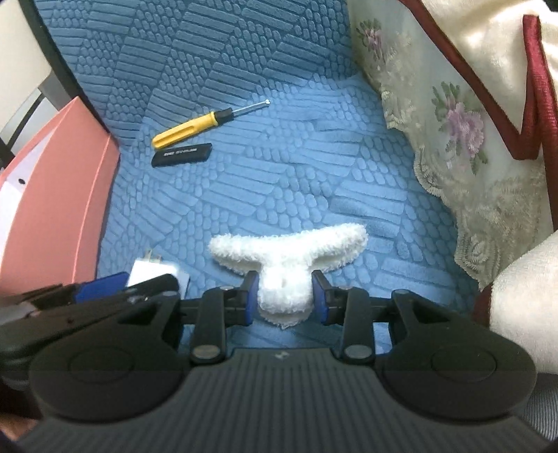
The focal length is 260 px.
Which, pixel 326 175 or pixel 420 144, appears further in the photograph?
pixel 326 175

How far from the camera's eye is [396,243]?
205 millimetres

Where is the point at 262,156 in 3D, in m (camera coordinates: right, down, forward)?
(-0.025, -0.068, 0.278)

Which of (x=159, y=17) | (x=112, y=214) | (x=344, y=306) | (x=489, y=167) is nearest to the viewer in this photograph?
(x=344, y=306)

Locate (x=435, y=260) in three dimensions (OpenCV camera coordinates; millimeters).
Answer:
(124, 35, 183)

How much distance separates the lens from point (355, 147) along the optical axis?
251 millimetres

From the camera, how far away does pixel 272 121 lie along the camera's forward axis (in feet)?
0.981

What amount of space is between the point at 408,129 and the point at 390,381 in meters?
0.226

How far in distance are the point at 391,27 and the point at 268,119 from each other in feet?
0.603

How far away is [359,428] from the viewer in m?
0.033

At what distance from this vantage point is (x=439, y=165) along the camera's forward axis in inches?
6.90

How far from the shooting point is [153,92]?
0.866ft

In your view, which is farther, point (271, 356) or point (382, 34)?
point (382, 34)

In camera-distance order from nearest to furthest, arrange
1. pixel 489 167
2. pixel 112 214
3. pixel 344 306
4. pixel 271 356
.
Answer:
pixel 271 356 → pixel 344 306 → pixel 489 167 → pixel 112 214

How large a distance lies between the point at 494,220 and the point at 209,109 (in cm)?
32.1

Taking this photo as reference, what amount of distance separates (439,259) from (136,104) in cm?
38.2

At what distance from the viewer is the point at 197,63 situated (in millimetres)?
247

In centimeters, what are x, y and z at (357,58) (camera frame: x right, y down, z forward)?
(9.0, -19.7, 26.1)

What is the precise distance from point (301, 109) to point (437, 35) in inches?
7.75

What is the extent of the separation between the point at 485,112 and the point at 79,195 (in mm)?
417

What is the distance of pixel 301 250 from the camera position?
0.496 feet

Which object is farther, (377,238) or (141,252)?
(141,252)

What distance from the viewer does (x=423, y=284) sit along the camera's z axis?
7.10 inches
